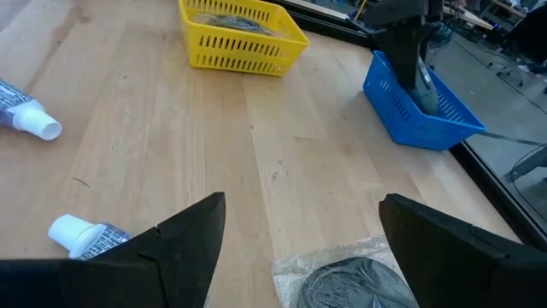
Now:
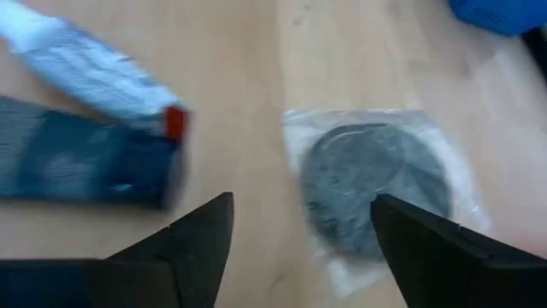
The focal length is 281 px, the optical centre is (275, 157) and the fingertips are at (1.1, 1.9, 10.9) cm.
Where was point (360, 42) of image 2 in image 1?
[325, 182]
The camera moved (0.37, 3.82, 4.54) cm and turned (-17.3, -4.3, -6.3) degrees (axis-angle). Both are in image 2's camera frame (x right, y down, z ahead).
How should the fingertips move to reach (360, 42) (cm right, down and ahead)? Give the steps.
In image 1: (325, 182)
Lens distortion: small
Corrected for the turn = (325, 182) rotated by (17.3, 4.3, 6.3) degrees = (350, 103)
Disparity in y = 103 - 42 = 61 px
Pixels from centre = 103 - 157 = -54 px
Depth = (focal length * move down - pixels from centre * move ahead) / disparity = (281 * 3.82 - (-54) * 4.54) / 61 = (1073.42 - (-245.16)) / 61 = 1318.58 / 61 = 21.6 cm
Right of the camera = (x - centre x) * depth / focal length = (360 - 275) * 21.6 / 281 = 6.5 cm
Down from the camera = (y - centre y) * depth / focal length = (42 - 157) * 21.6 / 281 = -8.8 cm
Offset = (right, down, depth) - fingertips = (6.5, -8.8, 21.6) - (1.1, 1.9, 10.9) = (5.4, -10.7, 10.7) cm
Would closing now pinch that exact spot? no
